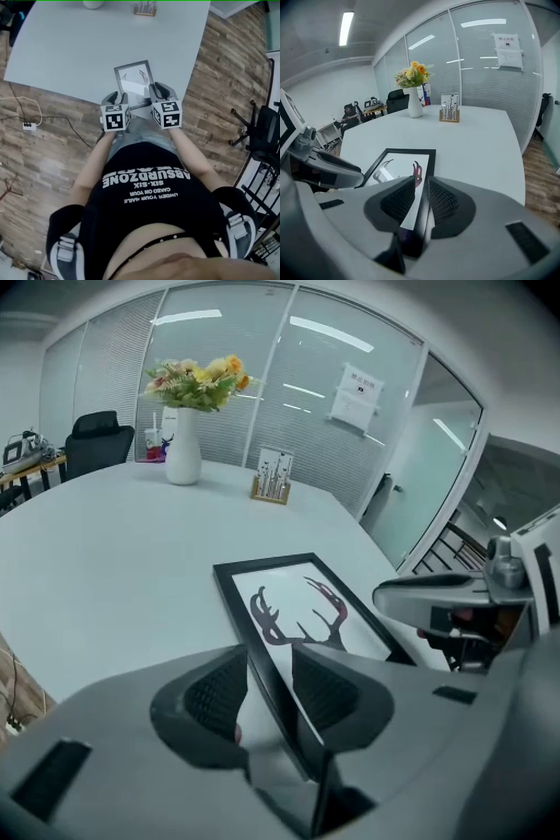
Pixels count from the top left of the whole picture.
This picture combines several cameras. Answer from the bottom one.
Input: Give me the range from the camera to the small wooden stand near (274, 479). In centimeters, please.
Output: 42.5 cm
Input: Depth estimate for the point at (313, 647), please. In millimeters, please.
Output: 101 mm
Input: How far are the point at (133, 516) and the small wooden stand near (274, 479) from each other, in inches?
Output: 13.5 in
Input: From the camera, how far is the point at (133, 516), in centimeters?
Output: 22.5 cm
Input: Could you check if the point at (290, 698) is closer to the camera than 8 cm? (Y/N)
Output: N
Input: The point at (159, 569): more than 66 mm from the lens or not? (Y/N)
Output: Y
